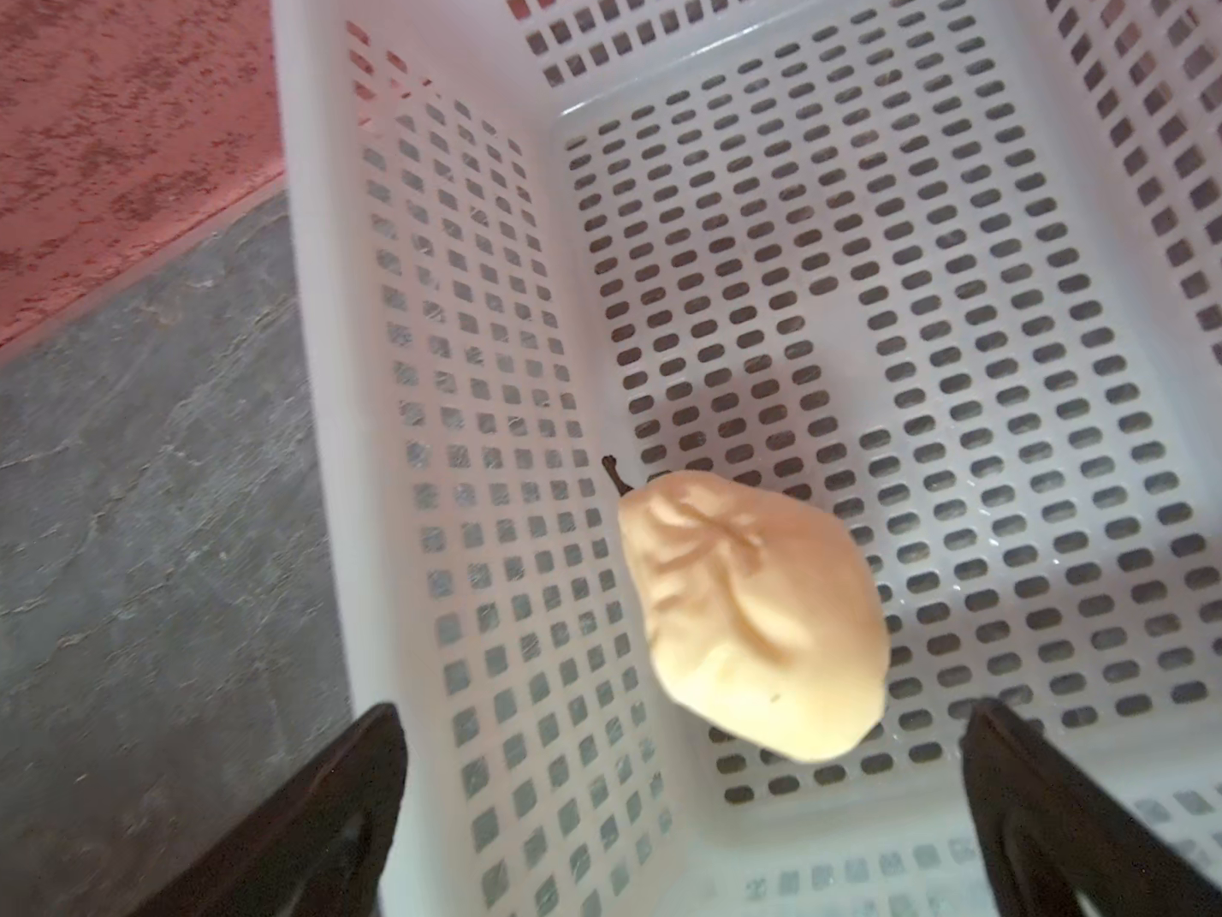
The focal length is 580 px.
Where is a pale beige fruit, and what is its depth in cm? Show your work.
Position in the image: (768, 643)
Opposite edges: (647, 643), (873, 583)
Apparent size = sqrt((873 - 647)^2 + (643 - 583)^2) = 234 px
Actual size: about 6.4 cm
Depth = focal length * actual size / apparent size = 580 * 6.4 / 234 = 15.9 cm
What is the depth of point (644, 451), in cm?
22.4
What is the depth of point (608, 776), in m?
0.17
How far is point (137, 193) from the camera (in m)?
0.30
